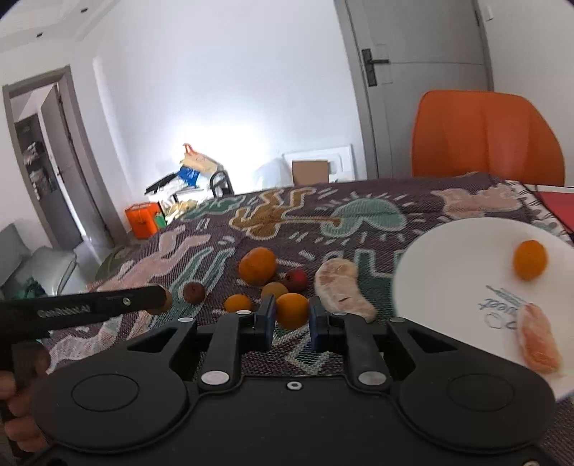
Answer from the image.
Checking point (312, 175) against point (100, 208), the one with less depth is point (312, 175).
In this image, the depth of point (222, 186) is roughly 6.1 ft.
Looking at point (328, 306) and point (389, 150), the camera sits closer to point (328, 306).
In this photo, of point (298, 253) and point (236, 331), the more distant one is point (298, 253).
The 3D distance between point (389, 150) and point (312, 175) comes to 1.7 ft.
